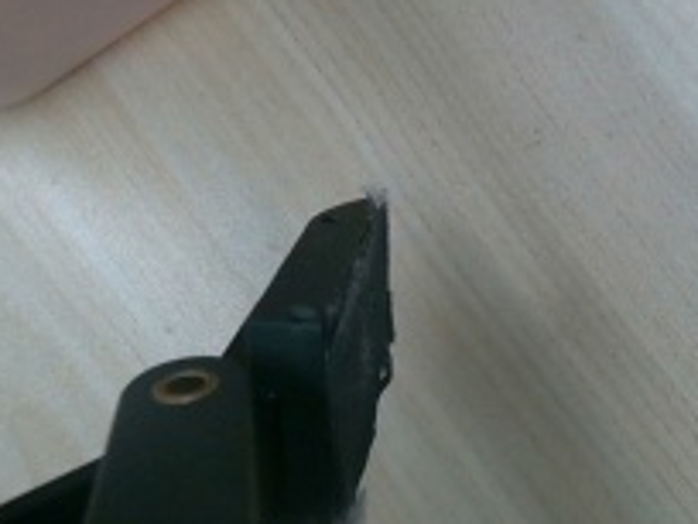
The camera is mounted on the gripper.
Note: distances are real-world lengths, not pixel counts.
Next, the distance between the spot at pixel column 405, row 351 and the spot at pixel column 641, row 419.
44 millimeters
The spot at pixel column 285, row 320 or the spot at pixel column 405, row 351, farther from camera?
the spot at pixel column 405, row 351
How far from the camera would you say the spot at pixel column 641, row 419 is?
128 millimeters
Depth to the spot at pixel column 432, row 371, please.
134 millimeters
Give me the range from the camera to the spot at pixel column 66, row 200.
145 millimeters
